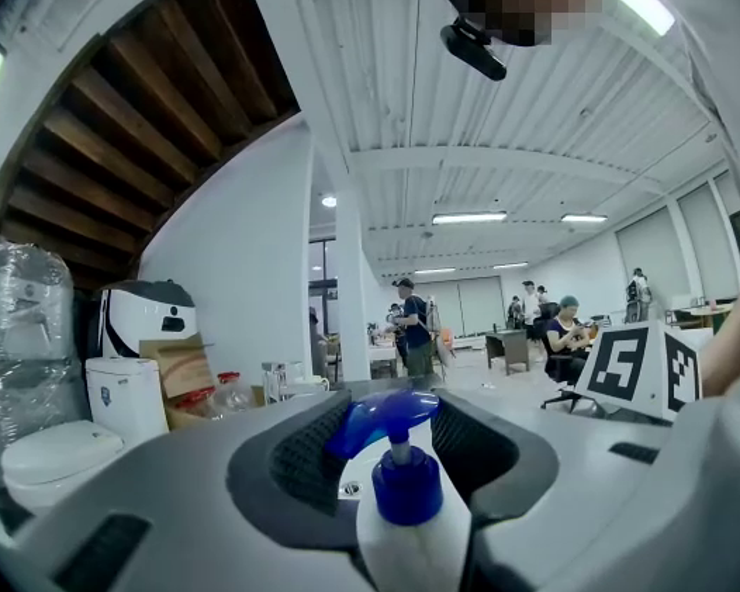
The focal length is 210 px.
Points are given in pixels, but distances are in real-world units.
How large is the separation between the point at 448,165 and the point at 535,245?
11.579ft

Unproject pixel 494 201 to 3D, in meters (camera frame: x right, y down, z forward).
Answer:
(1.990, -1.534, 2.903)

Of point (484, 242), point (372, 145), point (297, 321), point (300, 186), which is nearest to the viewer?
point (297, 321)

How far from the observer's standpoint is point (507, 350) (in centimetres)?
319.7

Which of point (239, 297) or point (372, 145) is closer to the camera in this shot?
point (239, 297)

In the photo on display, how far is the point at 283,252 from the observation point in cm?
128.7

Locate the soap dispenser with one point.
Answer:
(407, 537)

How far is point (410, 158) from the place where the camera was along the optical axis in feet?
6.38

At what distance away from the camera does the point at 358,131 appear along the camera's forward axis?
1735mm

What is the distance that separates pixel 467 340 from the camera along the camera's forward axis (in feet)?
14.37

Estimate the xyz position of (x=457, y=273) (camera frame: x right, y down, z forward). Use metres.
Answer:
(1.998, -0.512, 4.557)

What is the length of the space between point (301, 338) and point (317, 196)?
3093mm

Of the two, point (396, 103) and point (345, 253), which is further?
point (345, 253)

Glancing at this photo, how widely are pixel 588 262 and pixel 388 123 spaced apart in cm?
517.3

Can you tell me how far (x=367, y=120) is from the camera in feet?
5.27

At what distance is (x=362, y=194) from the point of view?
2.78 meters

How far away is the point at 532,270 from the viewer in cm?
423.7

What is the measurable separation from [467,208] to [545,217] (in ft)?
6.10
